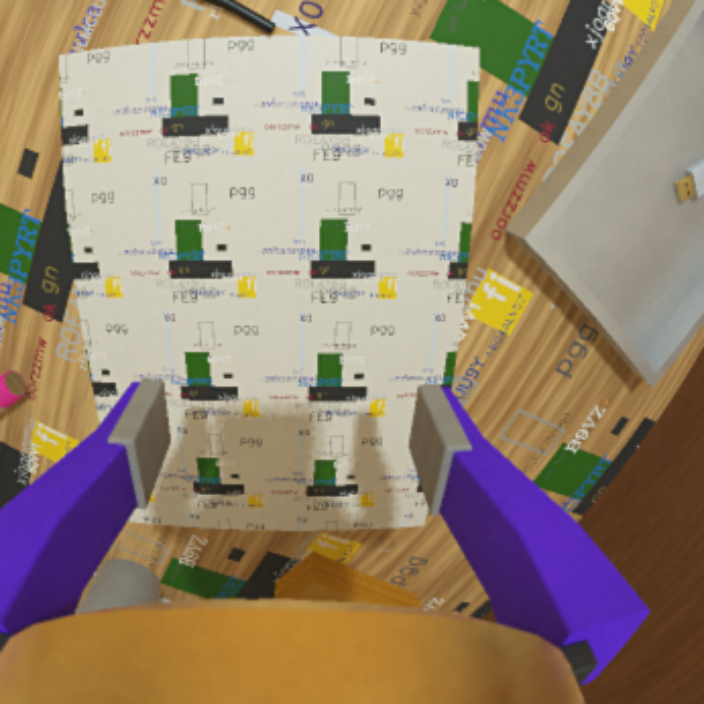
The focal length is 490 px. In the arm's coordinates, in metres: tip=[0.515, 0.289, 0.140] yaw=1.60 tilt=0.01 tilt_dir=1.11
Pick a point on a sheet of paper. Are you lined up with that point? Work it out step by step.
Sheet of paper: at (273, 261)
Spot straight below the gripper: (291, 294)
Error right in the image ≈ -0.008 m
Error up in the image ≈ 0.017 m
Image right, in the arm's axes = (cos(yaw), sin(yaw)) = (cos(1.60), sin(1.60)) = (-0.029, 1.000)
Image up, in the arm's axes = (-sin(yaw), cos(yaw)) = (-1.000, -0.029)
Move = error right × image right + error up × image up = -0.008 × (-0.029, 1.000) + 0.017 × (-1.000, -0.029) = (-0.017, -0.008) m
Goal = tip + move = (0.515, 0.289) + (-0.017, -0.008) = (0.498, 0.281) m
Length of the move = √((-0.017)² + (-0.008)²) = 0.019 m
Lined up (within 0.02 m)? 0.019 < 0.02, so yes
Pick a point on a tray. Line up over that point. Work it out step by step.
Tray: at (635, 190)
Spot straight below the gripper: (291, 294)
Error right in the image ≈ 0.195 m
Error up in the image ≈ 0.067 m
Image right, in the arm's axes = (cos(yaw), sin(yaw)) = (cos(1.60), sin(1.60)) = (-0.029, 1.000)
Image up, in the arm's axes = (-sin(yaw), cos(yaw)) = (-1.000, -0.029)
Move = error right × image right + error up × image up = 0.195 × (-0.029, 1.000) + 0.067 × (-1.000, -0.029) = (-0.073, 0.193) m
Goal = tip + move = (0.515, 0.289) + (-0.073, 0.193) = (0.442, 0.482) m
Length of the move = √((-0.073)² + 0.193²) = 0.206 m
Already lined up (within 0.02 m)? 0.206 ≥ 0.02, so no
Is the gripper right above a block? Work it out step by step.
Block: at (338, 584)
Spot straight below the gripper: (291, 294)
Error right in the image ≈ 0.036 m
Error up in the image ≈ -0.203 m
Image right, in the arm's axes = (cos(yaw), sin(yaw)) = (cos(1.60), sin(1.60)) = (-0.029, 1.000)
Image up, in the arm's axes = (-sin(yaw), cos(yaw)) = (-1.000, -0.029)
Move = error right × image right + error up × image up = 0.036 × (-0.029, 1.000) + (-0.203) × (-1.000, -0.029) = (0.202, 0.042) m
Goal = tip + move = (0.515, 0.289) + (0.202, 0.042) = (0.717, 0.331) m
Length of the move = √(0.202² + 0.042²) = 0.206 m
Lined up (within 0.02 m)? 0.206 ≥ 0.02, so no
